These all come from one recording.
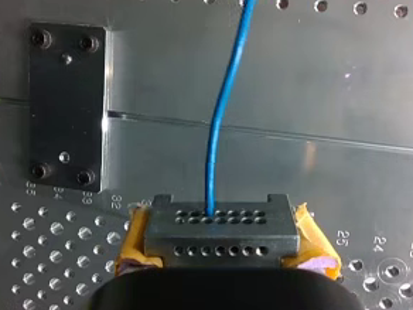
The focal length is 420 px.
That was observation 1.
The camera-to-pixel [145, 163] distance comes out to 26.3 cm.
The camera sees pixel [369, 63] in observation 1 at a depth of 22.5 cm.
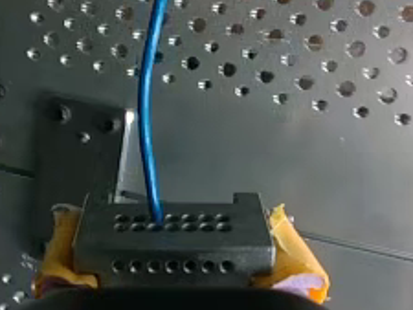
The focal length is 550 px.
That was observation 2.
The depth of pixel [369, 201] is 29.4 cm.
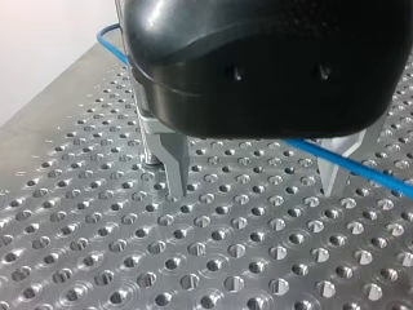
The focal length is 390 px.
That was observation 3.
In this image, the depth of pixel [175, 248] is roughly 19.5 cm.
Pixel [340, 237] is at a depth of 19.6 cm.
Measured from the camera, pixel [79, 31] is 111.9 cm away.
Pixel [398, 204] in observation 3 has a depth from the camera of 21.3 cm.
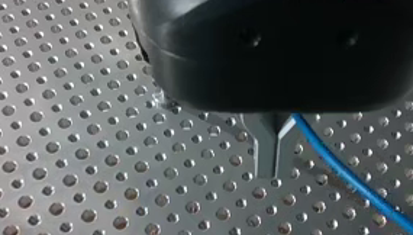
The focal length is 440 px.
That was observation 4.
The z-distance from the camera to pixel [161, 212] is 27.7 cm.
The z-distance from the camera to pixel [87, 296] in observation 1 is 28.8 cm.
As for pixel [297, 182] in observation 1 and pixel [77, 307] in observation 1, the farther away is pixel [77, 307] in observation 1.
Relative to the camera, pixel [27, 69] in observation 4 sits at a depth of 34.0 cm.
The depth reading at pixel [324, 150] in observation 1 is 23.8 cm.
